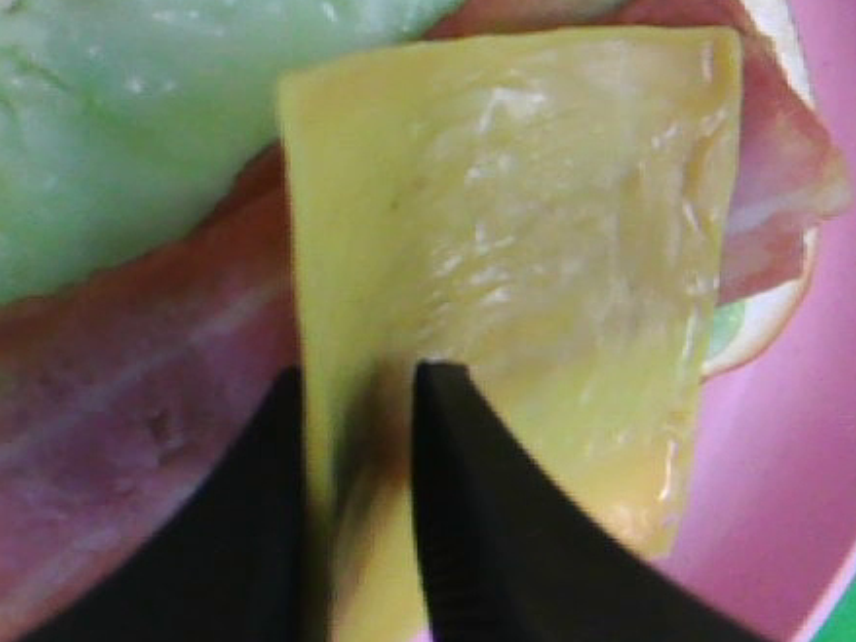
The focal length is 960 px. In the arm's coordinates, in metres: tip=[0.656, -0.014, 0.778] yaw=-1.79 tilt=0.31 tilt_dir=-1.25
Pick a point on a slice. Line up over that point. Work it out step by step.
Slice: at (511, 200)
Going straight down, the gripper lands at: (366, 434)
Offset right in the picture ≈ 0.019 m
Offset up in the picture ≈ 0.029 m
Picture right, in the arm's axes = (cos(yaw), sin(yaw)) = (cos(-1.79), sin(-1.79)) = (-0.217, -0.976)
Picture up, in the arm's axes = (-sin(yaw), cos(yaw)) = (0.976, -0.217)
Move = offset right × picture right + offset up × picture up = 0.019 × (-0.217, -0.976) + 0.029 × (0.976, -0.217) = (0.024, -0.025) m
Goal = tip + move = (0.656, -0.014) + (0.024, -0.025) = (0.680, -0.039) m
Length of the move = √(0.024² + (-0.025)²) = 0.035 m
Lined up to begin with (within 0.02 m)? 0.035 ≥ 0.02, so no
